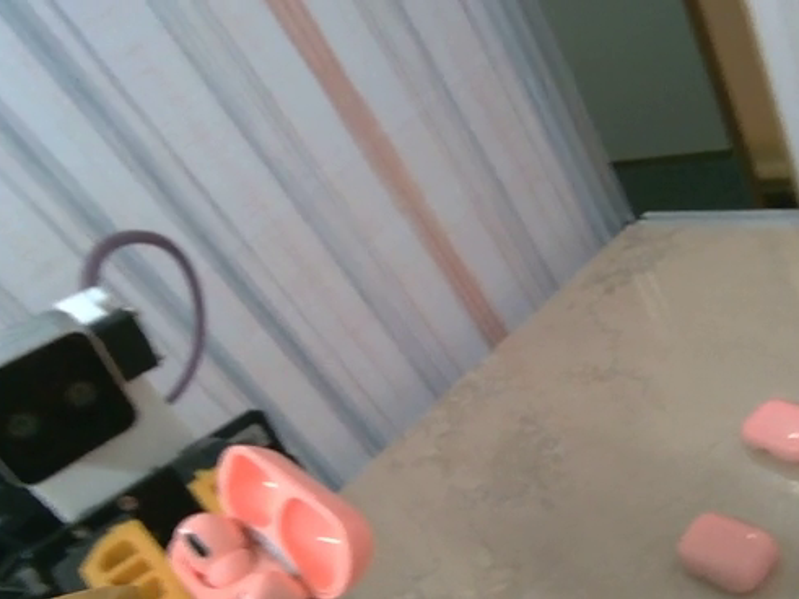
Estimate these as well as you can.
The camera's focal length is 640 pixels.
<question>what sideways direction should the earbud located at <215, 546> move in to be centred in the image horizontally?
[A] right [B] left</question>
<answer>[A]</answer>
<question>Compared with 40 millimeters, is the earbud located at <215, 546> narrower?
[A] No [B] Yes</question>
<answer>[B]</answer>
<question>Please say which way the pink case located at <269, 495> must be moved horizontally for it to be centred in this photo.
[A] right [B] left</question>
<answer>[A]</answer>
